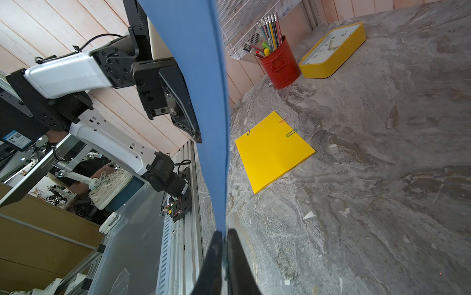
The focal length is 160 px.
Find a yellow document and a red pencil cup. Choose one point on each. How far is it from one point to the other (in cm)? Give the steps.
Yellow document: pixel (272, 148), depth ≈ 41.7 cm
Red pencil cup: pixel (280, 65), depth ≈ 50.3 cm
Gap in the image plane ≈ 24.1 cm
Depth gap = 50.3 - 41.7 = 8.6 cm
Total distance = √(gap in the image plane² + depth gap²) = √(24.1² + 8.6²) = 25.6 cm
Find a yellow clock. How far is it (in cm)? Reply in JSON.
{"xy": [334, 48], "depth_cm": 42.3}
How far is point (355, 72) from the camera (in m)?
0.384
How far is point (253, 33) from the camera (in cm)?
57.2
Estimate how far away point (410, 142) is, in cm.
23.7
